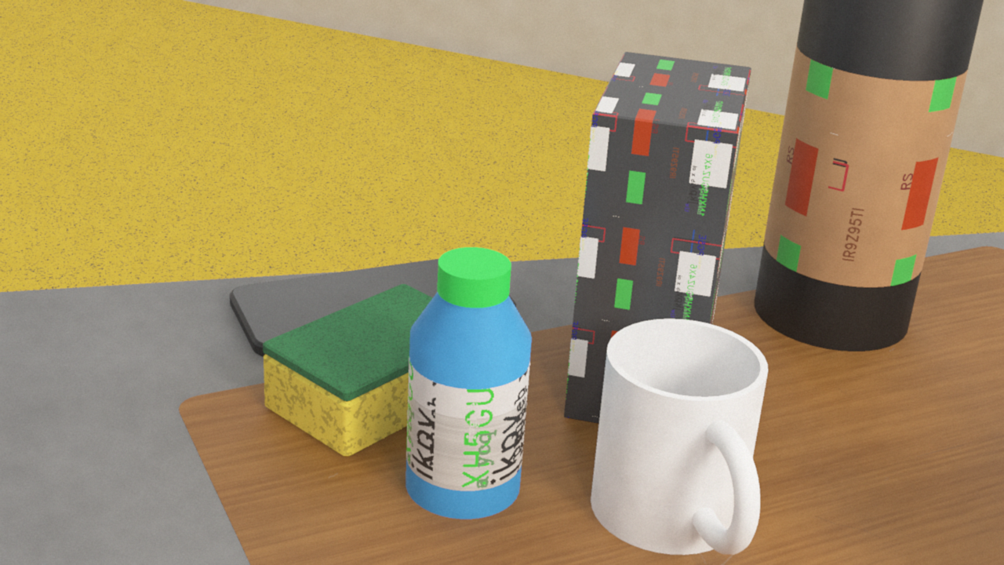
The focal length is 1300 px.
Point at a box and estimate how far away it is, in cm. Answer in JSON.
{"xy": [652, 205], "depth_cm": 57.7}
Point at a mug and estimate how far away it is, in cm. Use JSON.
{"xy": [679, 438], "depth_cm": 52.2}
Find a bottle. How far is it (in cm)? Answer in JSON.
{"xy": [467, 390], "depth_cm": 53.1}
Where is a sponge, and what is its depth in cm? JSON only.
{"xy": [347, 370], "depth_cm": 59.4}
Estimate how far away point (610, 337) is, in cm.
61.1
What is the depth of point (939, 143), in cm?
66.8
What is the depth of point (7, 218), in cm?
297.7
